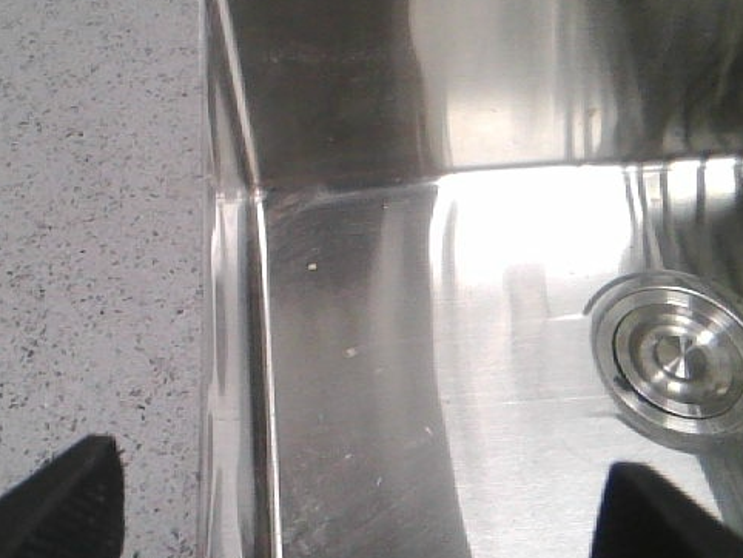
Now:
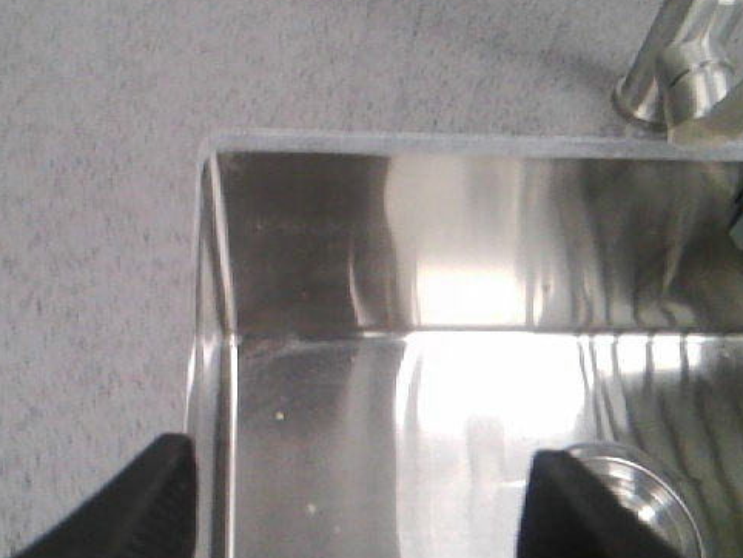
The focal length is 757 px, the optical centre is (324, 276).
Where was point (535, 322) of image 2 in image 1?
[577, 155]
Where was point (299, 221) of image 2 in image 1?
[317, 47]
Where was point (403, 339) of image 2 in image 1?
[435, 183]
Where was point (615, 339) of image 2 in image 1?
[665, 167]
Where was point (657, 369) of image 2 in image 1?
[710, 195]
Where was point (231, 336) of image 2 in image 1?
[256, 191]
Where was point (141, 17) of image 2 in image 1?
out of view
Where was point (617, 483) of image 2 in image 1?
[673, 310]
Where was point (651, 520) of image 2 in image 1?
[710, 343]
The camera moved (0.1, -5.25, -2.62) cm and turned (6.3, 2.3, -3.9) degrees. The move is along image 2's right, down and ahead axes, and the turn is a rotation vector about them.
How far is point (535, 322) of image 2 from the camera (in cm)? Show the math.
In image 1: (577, 155)
Lens distortion: small
With the camera's turn undone = (577, 155) rotated by (-6.3, -2.3, 3.9) degrees = (546, 256)
Parallax in y = 256 - 322 = -66 px
Pixels from centre = 256 - 276 = -20 px
Depth = (focal length * move down - pixels from centre * move ahead) / parallax = (757 * (-5.25) - (-20) * (-2.62)) / (-66) = (-3974.25 - 52.4) / (-66) = -4026.65 / (-66) = 61.0 cm
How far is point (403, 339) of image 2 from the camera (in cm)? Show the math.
In image 1: (435, 183)
Lens distortion: small
With the camera's turn undone = (435, 183) rotated by (-6.3, -2.3, 3.9) degrees = (407, 274)
Parallax in y = 274 - 339 = -65 px
Pixels from centre = 274 - 276 = -2 px
Depth = (focal length * move down - pixels from centre * move ahead) / parallax = (757 * (-5.25) - (-2) * (-2.62)) / (-65) = (-3974.25 - 5.24) / (-65) = -3979.49 / (-65) = 61.2 cm
